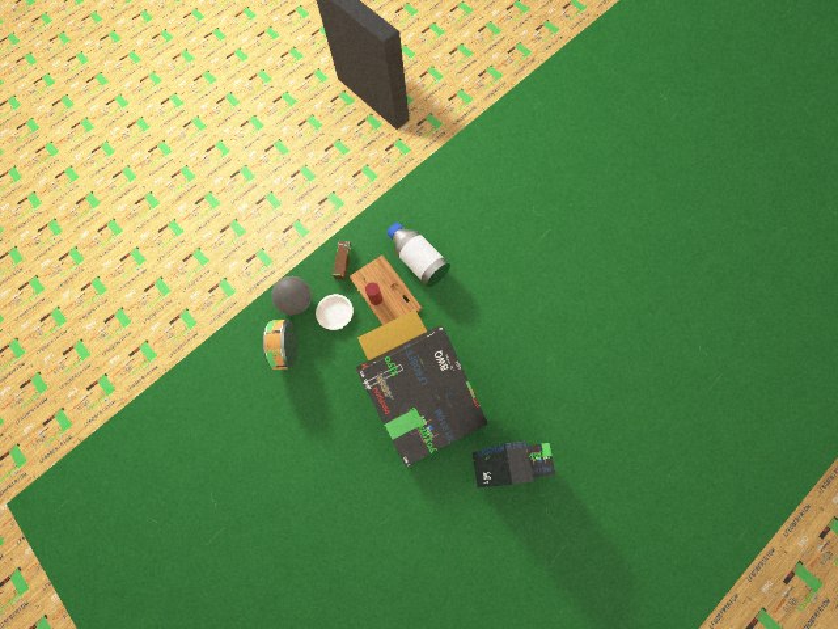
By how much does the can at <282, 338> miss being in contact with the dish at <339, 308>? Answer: 0.04 m
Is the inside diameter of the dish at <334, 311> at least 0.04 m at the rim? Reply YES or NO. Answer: YES
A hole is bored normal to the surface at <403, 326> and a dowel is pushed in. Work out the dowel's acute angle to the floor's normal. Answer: 0 degrees
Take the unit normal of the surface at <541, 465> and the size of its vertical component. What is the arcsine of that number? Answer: 90 degrees
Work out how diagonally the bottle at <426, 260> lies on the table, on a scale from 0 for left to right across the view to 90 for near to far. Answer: 49 degrees
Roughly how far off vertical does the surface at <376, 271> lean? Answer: 90 degrees
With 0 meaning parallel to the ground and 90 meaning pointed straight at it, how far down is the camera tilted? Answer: 71 degrees
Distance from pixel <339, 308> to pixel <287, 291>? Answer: 0.10 m
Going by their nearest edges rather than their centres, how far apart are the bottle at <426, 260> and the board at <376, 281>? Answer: 0.02 m
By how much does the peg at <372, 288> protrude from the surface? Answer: 0.05 m
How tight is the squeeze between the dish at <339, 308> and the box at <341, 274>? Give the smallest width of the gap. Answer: 0.03 m
